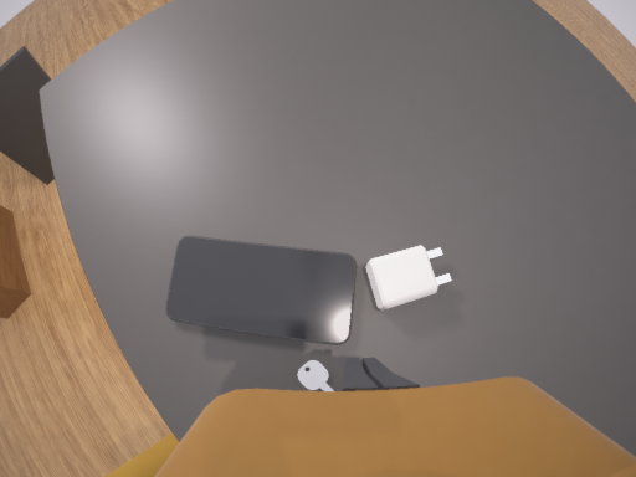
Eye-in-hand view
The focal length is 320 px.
The key @ (314, 377) or the spot at (42, 345), which one's closer? Tell me briefly.
Answer: I'd say the key @ (314, 377).
The phone @ (262, 290) or the spot at (568, 102), which one's closer? Tell me briefly.
Answer: I'd say the phone @ (262, 290).
The plug @ (404, 276) or the spot at (150, 124), which one's closer? Tell me briefly.
Answer: I'd say the plug @ (404, 276).
The spot at (199, 218) or the spot at (132, 29), which one's closer? Tell me briefly.
Answer: I'd say the spot at (199, 218).
Let me check the distance from the key @ (314, 377) to the phone @ (262, 290). A rough figure will do. Tell me briefly.
Answer: Close to 0.08 m.
Work out how far the plug @ (404, 276) is from the spot at (150, 124). A rough figure will do. Tell me briefly.
Answer: Just about 0.29 m.
Need depth of the spot at (417, 114) from the camera. A rough figure will do. Tell me briefly.
Answer: Roughly 0.30 m.
What is the distance between the camera and the spot at (568, 184)? A rough figure will do. Tell me briefly.
Answer: About 0.29 m.
